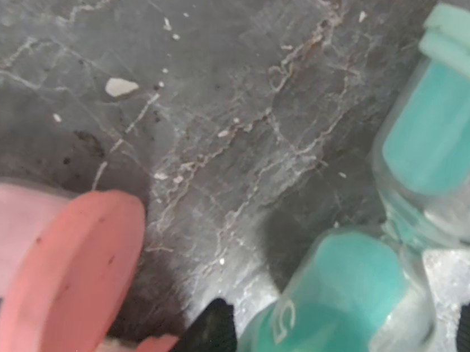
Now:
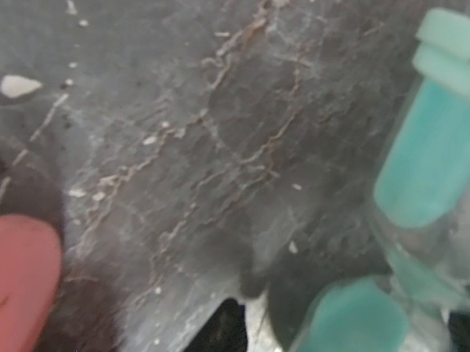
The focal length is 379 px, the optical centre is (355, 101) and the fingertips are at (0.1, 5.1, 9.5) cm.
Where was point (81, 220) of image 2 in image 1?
[162, 199]
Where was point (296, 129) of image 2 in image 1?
[344, 126]
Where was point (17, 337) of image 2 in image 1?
[115, 291]
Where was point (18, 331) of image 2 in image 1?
[116, 286]
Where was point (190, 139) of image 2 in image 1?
[256, 132]
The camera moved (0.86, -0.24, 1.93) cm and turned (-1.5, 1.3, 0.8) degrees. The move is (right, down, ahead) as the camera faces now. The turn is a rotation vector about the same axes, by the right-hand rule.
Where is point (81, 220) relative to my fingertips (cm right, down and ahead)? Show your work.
Match in image 1: (162, 199)
Lens distortion: small
With the camera's turn undone = (162, 199) rotated by (1.5, -1.3, -0.8) degrees = (154, 192)
Parallax in x = 154 - 81 = 73 px
Pixels from centre = 154 - 355 = -201 px
Depth = (focal length * move right - pixels from centre * move ahead) / parallax = (379 * 0.86 - (-201) * 1.93) / 73 = (325.94 - (-387.93)) / 73 = 713.87 / 73 = 9.8 cm
Right of the camera ~ -7.1 cm
Down from the camera ~ 2.9 cm
Offset = (right, down, depth) - fingertips = (-7.1, 2.9, 9.8) - (0.1, 5.1, 9.5) = (-7.2, -2.2, 0.3) cm
Is that point where the fingertips would close? no
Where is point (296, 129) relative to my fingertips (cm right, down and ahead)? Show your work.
Match in image 1: (344, 126)
Lens distortion: small
With the camera's turn undone = (344, 126) rotated by (1.5, -1.3, -0.8) degrees = (336, 116)
Parallax in x = 336 - 296 = 40 px
Pixels from centre = 336 - 355 = -19 px
Depth = (focal length * move right - pixels from centre * move ahead) / parallax = (379 * 0.86 - (-19) * 1.93) / 40 = (325.94 - (-36.67)) / 40 = 362.61 / 40 = 9.1 cm
Right of the camera = (x - centre x) * depth / focal length = (296 - 355) * 9.1 / 379 = -1.4 cm
Down from the camera = (y - centre y) * depth / focal length = (129 - 101) * 9.1 / 379 = 0.7 cm
Offset = (right, down, depth) - fingertips = (-1.4, 0.7, 9.1) - (0.1, 5.1, 9.5) = (-1.5, -4.4, -0.4) cm
Is that point where the fingertips would close? no
